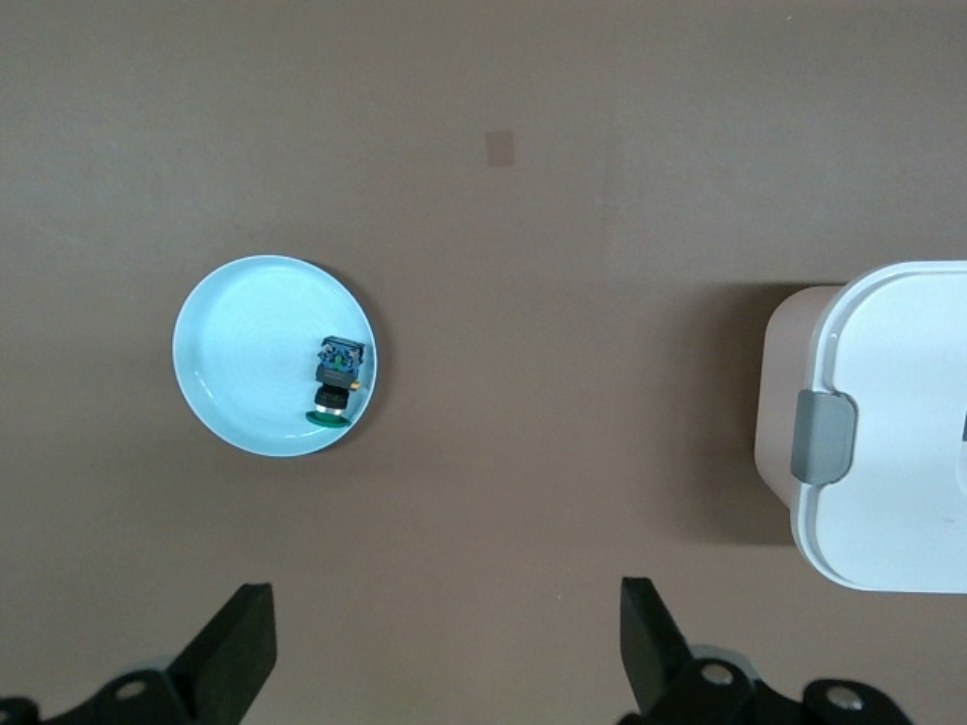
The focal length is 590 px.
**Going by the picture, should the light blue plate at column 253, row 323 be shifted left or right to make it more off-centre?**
left

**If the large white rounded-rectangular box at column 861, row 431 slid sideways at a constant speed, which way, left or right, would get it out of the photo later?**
left

